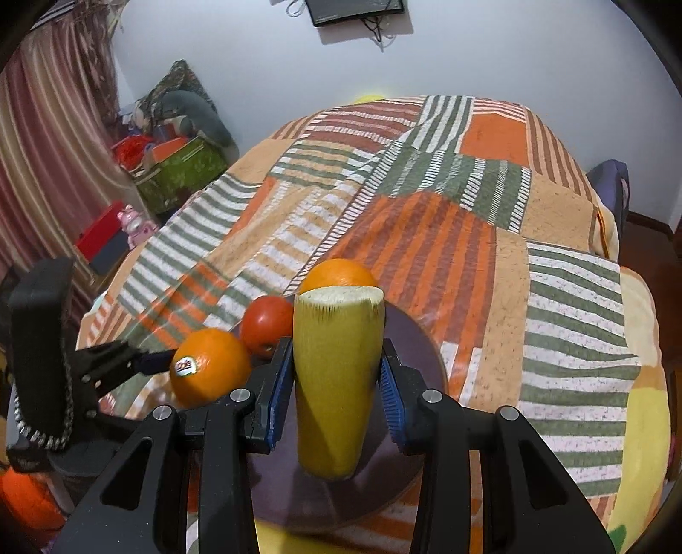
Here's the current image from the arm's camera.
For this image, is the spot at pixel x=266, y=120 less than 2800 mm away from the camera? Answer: Yes.
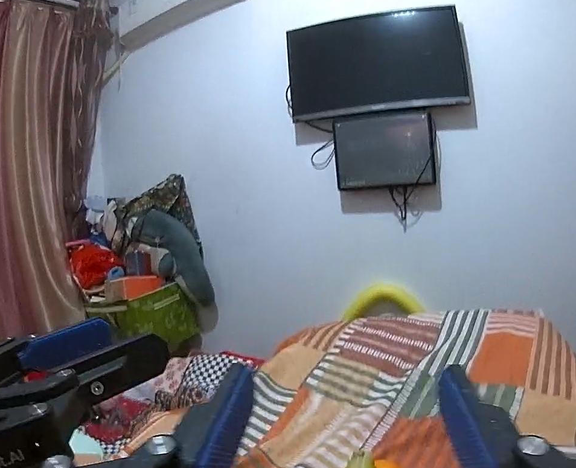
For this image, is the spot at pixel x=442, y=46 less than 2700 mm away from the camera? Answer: Yes.
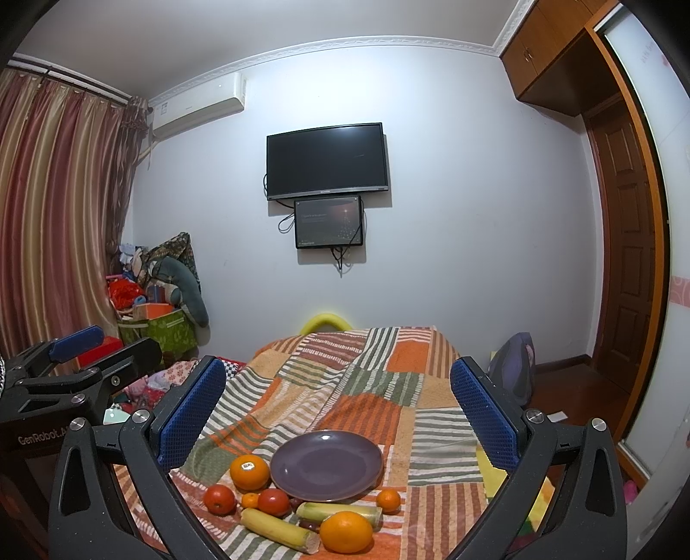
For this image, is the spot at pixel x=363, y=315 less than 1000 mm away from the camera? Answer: No.
